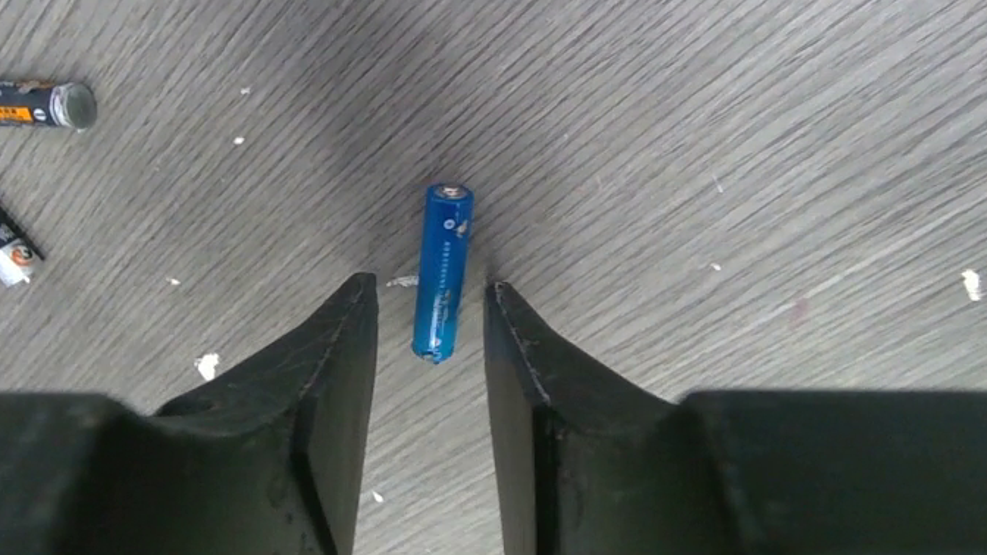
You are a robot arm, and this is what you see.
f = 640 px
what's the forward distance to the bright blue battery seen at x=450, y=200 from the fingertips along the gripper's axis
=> 9 mm.
